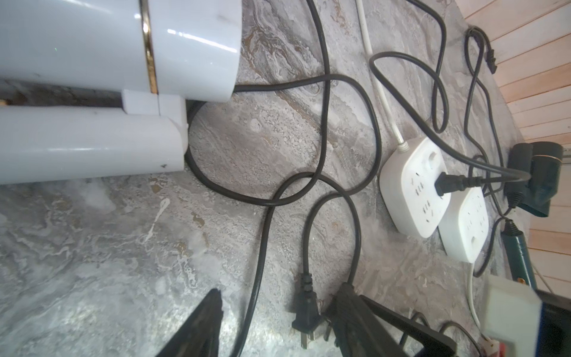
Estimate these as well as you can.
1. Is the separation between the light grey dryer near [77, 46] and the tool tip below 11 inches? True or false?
True.
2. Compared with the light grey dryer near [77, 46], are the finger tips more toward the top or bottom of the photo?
Bottom.
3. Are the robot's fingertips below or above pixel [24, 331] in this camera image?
Above.
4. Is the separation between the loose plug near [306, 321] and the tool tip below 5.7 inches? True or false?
True.
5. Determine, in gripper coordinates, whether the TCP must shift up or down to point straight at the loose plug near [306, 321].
Down.
